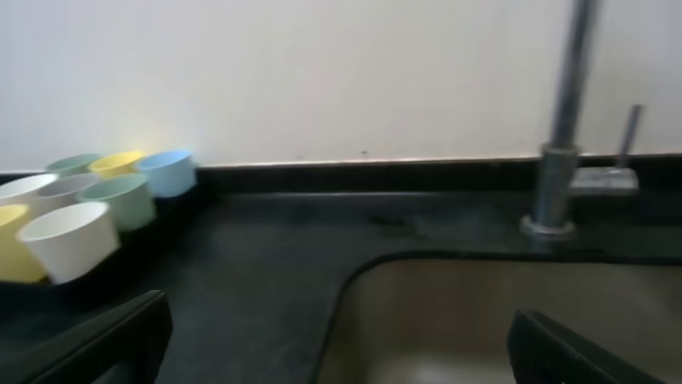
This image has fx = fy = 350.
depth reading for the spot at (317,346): 11.2 inches.
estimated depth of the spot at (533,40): 17.1 inches.
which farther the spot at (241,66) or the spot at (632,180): The spot at (241,66).
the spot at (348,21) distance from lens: 18.2 inches.
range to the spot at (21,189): 17.9 inches.
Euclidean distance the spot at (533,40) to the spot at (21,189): 27.2 inches.
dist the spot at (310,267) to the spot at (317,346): 3.9 inches.
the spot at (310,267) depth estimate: 14.7 inches.
